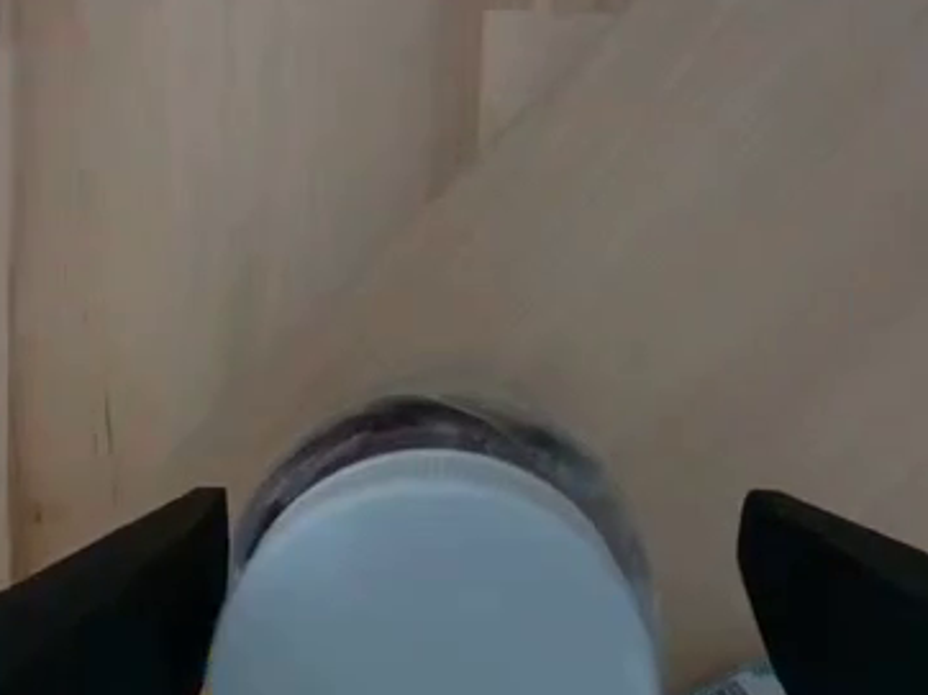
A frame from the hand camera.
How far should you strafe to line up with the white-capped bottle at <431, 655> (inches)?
left by 0.4 inches
